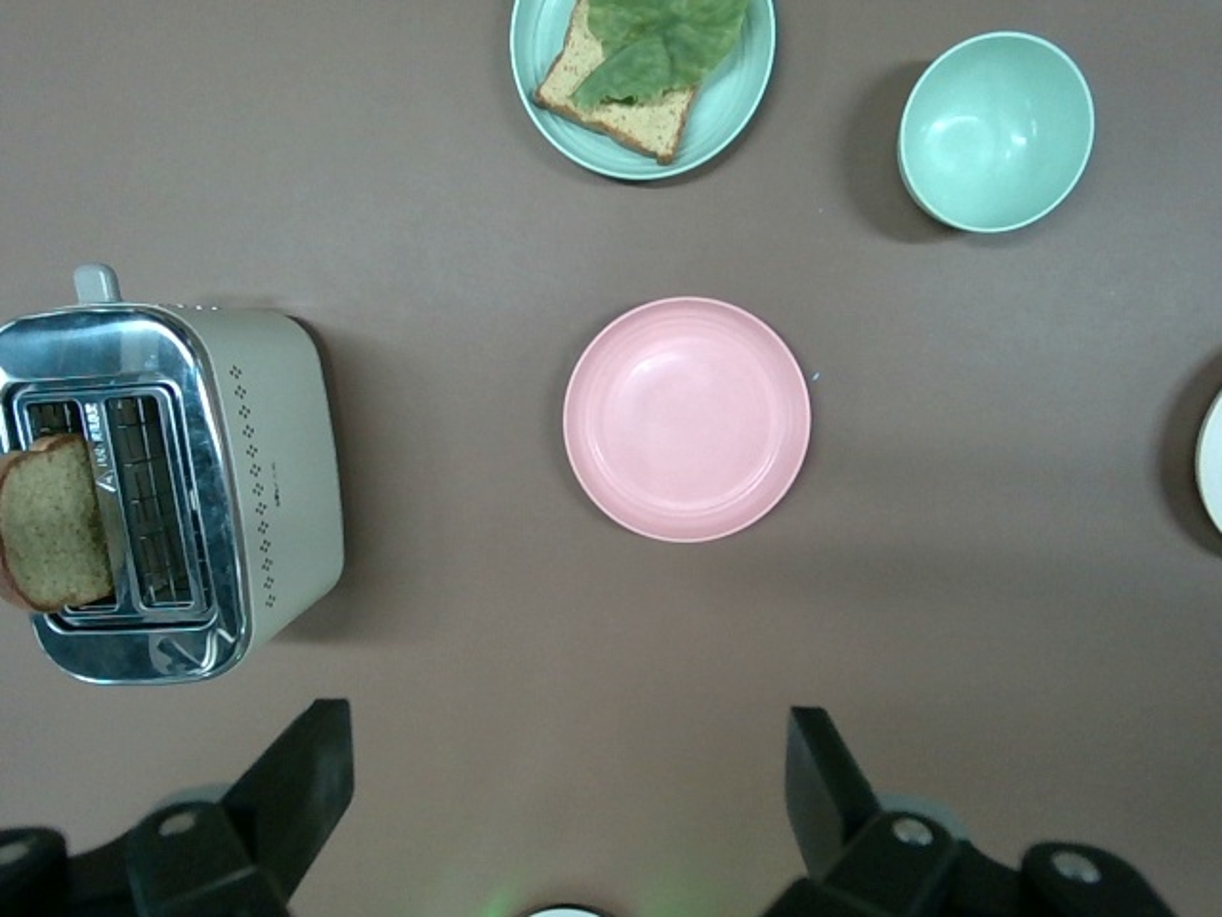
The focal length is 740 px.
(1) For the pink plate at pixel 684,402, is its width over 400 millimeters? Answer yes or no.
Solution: no
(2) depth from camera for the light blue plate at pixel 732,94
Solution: about 565 millimeters
